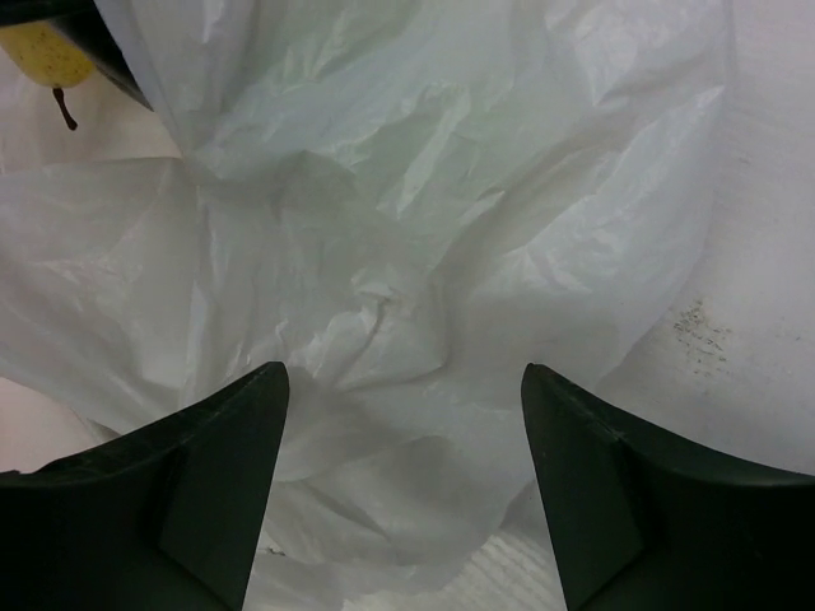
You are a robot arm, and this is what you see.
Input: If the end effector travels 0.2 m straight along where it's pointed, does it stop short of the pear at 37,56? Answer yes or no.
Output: No
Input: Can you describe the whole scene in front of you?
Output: A crumpled, translucent white plastic bag or sheet fills most of the view, lying on a pale surface with a patch of dark specks at the right. Part of a yellow fruit with a dark stem, which looks like a pear, shows at the top left beside something dark. My two black gripper fingers reach in from the bottom corners.
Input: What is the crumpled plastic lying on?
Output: A pale, whitish surface
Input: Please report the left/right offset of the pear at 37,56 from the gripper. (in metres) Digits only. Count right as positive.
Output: -0.165
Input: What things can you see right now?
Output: White plastic bag or sheet, yellow pear, dark object, black gripper fingers
